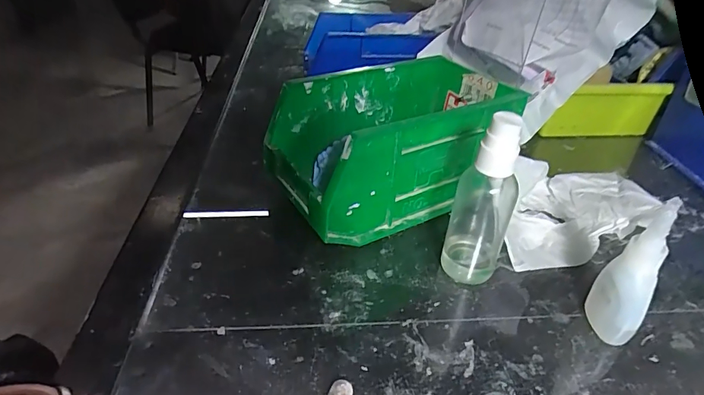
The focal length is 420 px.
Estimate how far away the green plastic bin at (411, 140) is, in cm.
32.8
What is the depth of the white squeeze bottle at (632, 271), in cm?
22.3
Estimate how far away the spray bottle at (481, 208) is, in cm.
25.2
